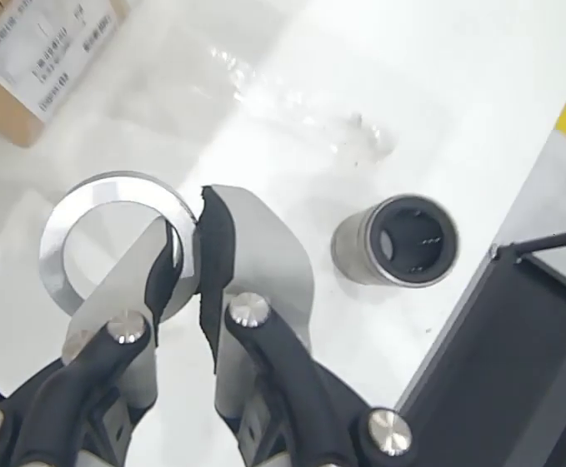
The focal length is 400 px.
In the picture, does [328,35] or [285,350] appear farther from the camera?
[328,35]

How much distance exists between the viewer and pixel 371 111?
309mm

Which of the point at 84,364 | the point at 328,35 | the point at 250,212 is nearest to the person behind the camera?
the point at 84,364

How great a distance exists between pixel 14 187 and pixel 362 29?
0.295 m

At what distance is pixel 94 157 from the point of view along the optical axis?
0.280 metres

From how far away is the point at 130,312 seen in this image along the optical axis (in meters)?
0.084

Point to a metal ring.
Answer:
(53, 250)

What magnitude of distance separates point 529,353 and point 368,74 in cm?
80.3

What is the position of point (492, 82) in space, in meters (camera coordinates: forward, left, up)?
(0.321, -0.153, 0.111)

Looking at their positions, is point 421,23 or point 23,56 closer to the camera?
point 23,56

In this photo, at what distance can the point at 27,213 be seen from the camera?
26.8 cm

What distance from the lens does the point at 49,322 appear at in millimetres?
263

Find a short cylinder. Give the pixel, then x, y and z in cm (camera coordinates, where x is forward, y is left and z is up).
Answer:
[395,242], at (27.0, -6.8, -0.7)

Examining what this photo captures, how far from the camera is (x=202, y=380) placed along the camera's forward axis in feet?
0.900

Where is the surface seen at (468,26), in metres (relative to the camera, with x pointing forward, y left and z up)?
(0.324, -0.140, 0.158)

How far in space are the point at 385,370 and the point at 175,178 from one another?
0.657ft

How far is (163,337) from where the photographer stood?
27.3 centimetres

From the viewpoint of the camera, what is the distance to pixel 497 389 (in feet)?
2.851

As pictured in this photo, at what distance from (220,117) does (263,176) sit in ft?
0.183
